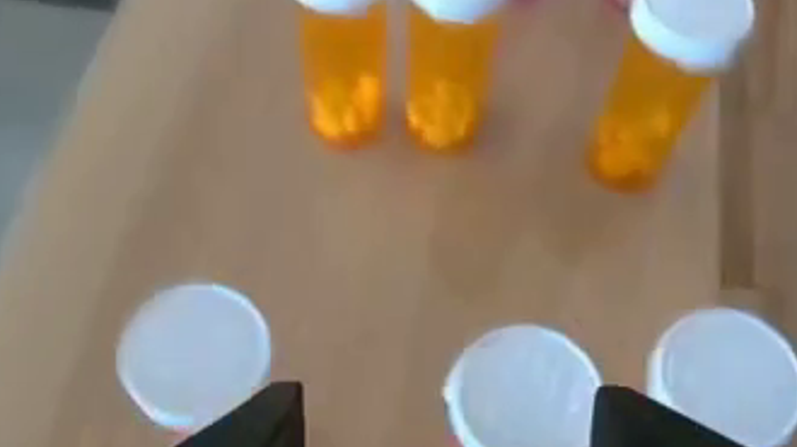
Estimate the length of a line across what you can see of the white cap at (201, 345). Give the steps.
Physical span ≈ 2.5 cm
Endpoints: (131, 393), (256, 310)
Span in the image = √((256 - 131)² + (393 - 310)²) = 150 px
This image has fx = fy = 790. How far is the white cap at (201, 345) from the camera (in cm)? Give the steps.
Depth = focal length × physical span / span in the image = 790 × 2.5 / 150 = 13.2 cm
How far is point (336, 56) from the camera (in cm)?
20.0
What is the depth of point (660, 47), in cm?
17.6
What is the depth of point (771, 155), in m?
0.412
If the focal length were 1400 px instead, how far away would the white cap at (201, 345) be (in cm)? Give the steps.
Depth = focal length × physical span / span in the image = 1400 × 2.5 / 150 = 23.3 cm
